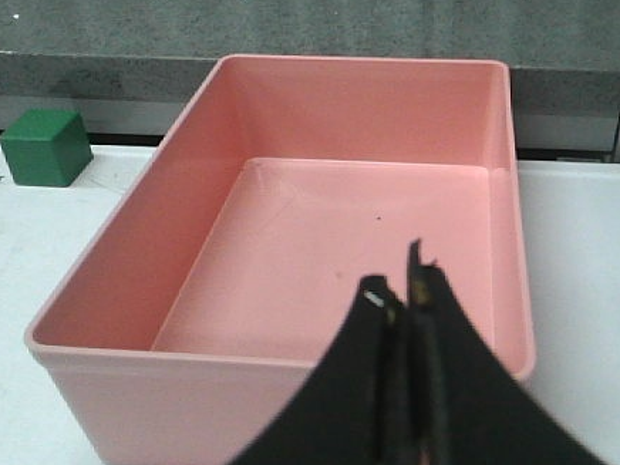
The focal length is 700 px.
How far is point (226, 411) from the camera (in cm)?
33.7
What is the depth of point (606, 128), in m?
0.619
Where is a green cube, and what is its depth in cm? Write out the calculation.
Pixel: (44, 147)
Edges: (45, 110), (45, 185)
Size in pixels = 185 − 110 = 75 px
Actual size ≈ 6.6 cm
Depth = focal length × actual size ÷ size in pixels = 700 × 6.6 ÷ 75 = 61.6 cm
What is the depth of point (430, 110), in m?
0.589
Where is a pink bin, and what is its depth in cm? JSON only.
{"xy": [198, 238], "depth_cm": 52.1}
